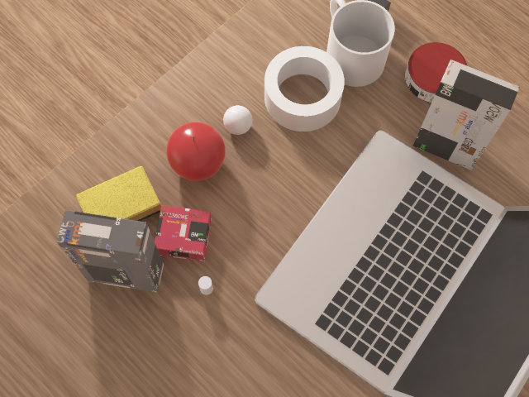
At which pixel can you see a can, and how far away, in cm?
(430,68), 108.9 cm

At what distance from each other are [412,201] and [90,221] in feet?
1.428

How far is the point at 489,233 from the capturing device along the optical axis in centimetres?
102.1

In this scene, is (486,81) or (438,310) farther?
(438,310)

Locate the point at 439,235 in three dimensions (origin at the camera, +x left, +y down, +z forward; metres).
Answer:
(-0.234, 0.049, 1.022)

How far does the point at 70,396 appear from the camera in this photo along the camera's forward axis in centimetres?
95.6

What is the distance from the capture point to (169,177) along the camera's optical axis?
106.4 cm

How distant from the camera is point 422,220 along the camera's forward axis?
1029 mm

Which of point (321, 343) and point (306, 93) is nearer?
point (321, 343)

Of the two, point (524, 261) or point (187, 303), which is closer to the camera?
point (524, 261)

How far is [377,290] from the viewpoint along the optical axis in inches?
39.13

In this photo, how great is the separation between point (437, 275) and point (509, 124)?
259 millimetres

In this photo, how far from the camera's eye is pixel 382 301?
3.247ft

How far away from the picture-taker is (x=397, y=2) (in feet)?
6.520

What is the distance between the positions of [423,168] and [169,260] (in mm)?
371

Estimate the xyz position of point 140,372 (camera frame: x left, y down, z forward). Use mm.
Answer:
(157, 220, 967)

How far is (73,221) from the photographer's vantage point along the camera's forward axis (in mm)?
860

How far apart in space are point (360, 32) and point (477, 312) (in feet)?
1.484
